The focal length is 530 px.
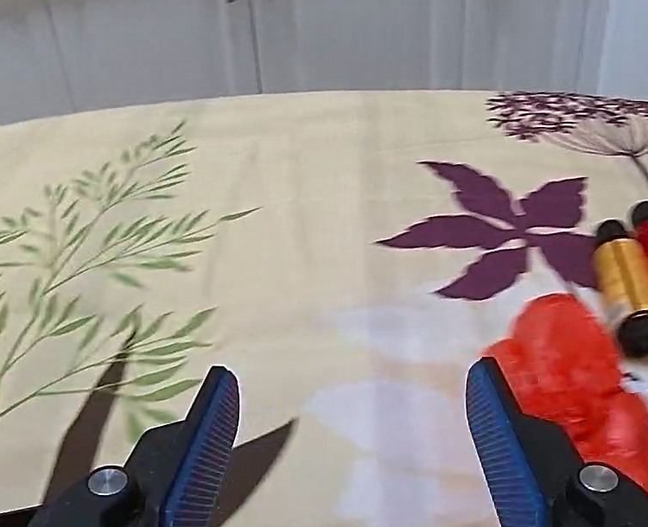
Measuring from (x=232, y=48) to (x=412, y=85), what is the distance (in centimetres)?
39.1

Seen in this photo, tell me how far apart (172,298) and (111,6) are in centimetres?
94.7

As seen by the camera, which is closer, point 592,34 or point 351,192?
point 351,192

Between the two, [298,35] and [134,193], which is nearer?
[134,193]

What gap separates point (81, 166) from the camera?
33.8cm

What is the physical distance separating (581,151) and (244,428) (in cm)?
26.4

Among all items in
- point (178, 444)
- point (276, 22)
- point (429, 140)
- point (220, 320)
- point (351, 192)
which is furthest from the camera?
point (276, 22)

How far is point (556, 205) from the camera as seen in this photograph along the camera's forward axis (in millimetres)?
263

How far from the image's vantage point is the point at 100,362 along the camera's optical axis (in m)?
0.202

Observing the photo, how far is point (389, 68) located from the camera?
3.487 feet

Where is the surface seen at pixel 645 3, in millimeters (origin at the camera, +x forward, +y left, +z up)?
(814, -633, 512)

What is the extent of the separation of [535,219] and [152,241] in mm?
197

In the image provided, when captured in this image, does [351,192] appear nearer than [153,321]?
No

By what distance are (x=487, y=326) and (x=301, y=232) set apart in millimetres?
103

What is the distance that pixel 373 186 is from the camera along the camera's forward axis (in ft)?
0.944

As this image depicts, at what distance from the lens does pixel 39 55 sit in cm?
97.0

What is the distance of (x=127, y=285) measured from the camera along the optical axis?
23.9 cm

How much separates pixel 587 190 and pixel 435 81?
893mm

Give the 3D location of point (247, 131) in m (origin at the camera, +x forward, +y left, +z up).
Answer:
(0.351, 0.053, 0.089)

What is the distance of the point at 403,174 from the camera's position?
0.295 m

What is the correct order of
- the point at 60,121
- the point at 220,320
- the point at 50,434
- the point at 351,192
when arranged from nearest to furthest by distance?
the point at 50,434, the point at 220,320, the point at 351,192, the point at 60,121

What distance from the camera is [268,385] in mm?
191

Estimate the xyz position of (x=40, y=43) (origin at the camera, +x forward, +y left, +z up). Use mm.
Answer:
(954, 620, 465)
